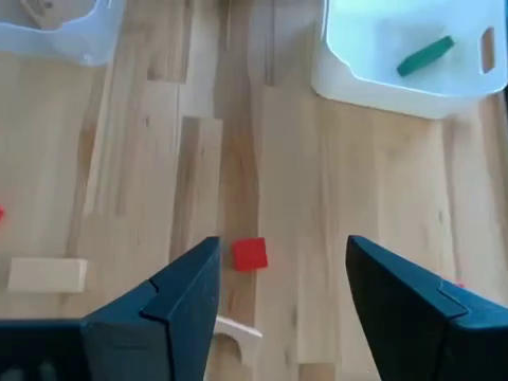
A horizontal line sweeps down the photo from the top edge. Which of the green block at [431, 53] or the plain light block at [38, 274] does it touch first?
the green block

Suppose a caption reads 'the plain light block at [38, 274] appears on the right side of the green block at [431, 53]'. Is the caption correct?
no

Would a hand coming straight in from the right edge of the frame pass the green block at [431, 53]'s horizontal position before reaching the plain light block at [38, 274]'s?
yes

